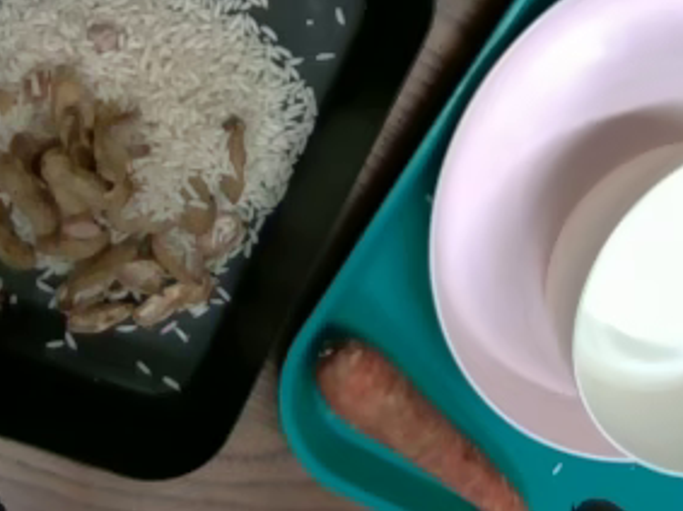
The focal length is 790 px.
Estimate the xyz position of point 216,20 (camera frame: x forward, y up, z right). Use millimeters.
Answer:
(243, 73, -40)

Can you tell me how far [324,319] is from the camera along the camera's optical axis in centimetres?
27.2

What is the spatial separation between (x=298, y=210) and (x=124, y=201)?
0.06m

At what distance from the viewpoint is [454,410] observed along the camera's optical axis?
1.009 feet

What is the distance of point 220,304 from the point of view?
27.4 centimetres

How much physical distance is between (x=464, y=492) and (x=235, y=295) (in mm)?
115

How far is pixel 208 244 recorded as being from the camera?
0.26m

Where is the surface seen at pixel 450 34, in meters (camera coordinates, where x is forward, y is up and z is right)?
(0.264, 0.074, 0.036)

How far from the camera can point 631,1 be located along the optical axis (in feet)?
0.85

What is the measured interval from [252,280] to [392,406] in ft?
0.21

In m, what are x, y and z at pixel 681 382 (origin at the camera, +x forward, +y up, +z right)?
(0.308, -0.048, 0.129)

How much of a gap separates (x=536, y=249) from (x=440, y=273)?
0.131 feet

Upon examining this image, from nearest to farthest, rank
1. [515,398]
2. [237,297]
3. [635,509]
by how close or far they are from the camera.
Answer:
[237,297] → [515,398] → [635,509]

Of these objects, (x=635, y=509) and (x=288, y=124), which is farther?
(x=635, y=509)

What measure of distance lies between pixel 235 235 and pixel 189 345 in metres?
0.04

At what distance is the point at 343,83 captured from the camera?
256 millimetres

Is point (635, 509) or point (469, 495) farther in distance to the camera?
point (635, 509)

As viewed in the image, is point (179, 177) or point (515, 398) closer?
point (179, 177)

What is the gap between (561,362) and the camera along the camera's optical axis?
0.30 metres

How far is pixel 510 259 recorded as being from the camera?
0.29 meters

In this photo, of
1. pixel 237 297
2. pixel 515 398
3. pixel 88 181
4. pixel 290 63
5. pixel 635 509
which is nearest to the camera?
pixel 88 181

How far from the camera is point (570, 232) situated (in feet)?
0.92

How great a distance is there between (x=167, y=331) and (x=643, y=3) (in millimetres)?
194
